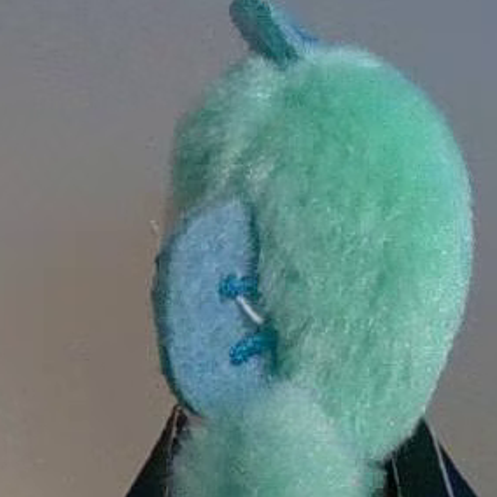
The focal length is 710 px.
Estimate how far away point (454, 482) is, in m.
0.079
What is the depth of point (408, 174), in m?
0.074
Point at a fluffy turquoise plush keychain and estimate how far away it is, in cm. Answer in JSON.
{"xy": [312, 277], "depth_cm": 6.9}
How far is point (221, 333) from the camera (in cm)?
6.9
